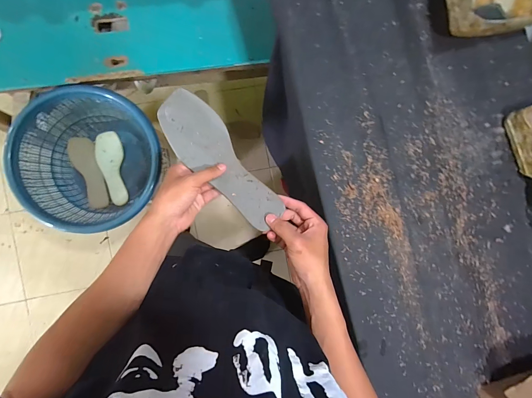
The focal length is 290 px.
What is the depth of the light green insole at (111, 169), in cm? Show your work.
Edges: (108, 131), (116, 205)
True size ~ 24.8 cm
Size in the image = sqrt((116 - 108)**2 + (205 - 131)**2) = 74 px
Depth = focal length * true size / size in the image = 290 * 24.8 / 74 = 97.2 cm
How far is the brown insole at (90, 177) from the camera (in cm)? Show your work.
Edges: (77, 137), (98, 209)
True size ~ 24.5 cm
Size in the image = sqrt((98 - 77)**2 + (209 - 137)**2) = 75 px
Depth = focal length * true size / size in the image = 290 * 24.5 / 75 = 94.7 cm
